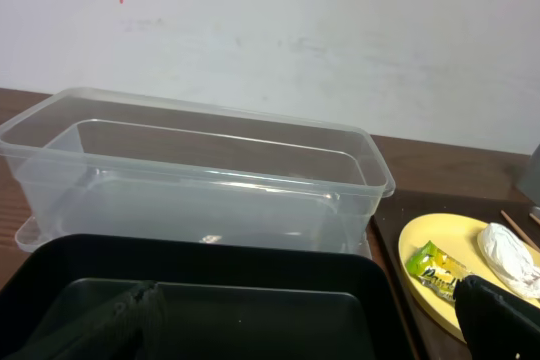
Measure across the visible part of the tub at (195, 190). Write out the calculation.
Physical span ~ 30.4 cm
Edges: (10, 169), (391, 175)
Span in the image = sqrt((391 - 10)**2 + (175 - 169)**2) = 381 px
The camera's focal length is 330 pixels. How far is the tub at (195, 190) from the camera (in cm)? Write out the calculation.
Depth = focal length * physical span / span in the image = 330 * 30.4 / 381 = 26.3 cm
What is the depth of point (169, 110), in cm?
35.6
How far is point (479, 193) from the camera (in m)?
0.516
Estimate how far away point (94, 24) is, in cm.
49.6
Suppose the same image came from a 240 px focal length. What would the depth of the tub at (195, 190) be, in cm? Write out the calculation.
Depth = focal length * physical span / span in the image = 240 * 30.4 / 381 = 19.1 cm
